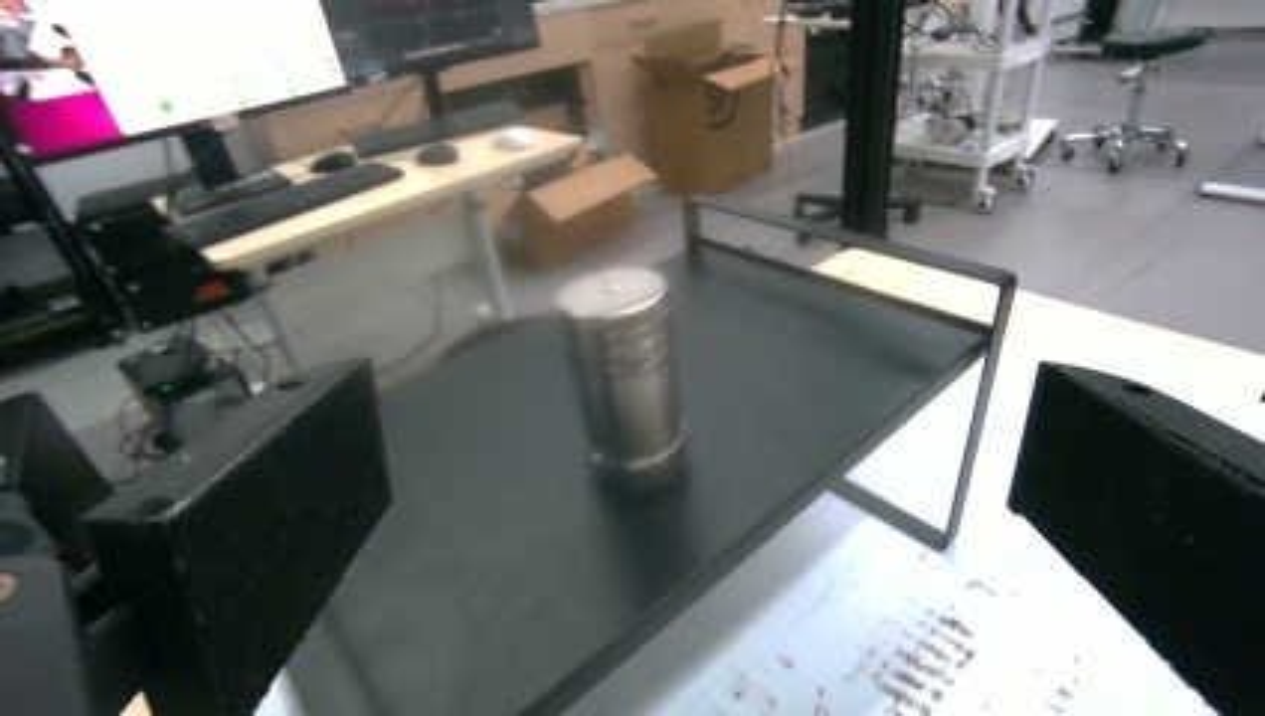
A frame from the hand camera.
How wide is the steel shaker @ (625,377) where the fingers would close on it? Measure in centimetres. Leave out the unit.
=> 3.7
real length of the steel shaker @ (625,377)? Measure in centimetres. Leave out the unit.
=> 8.3
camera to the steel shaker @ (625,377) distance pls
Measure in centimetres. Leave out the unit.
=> 22.7
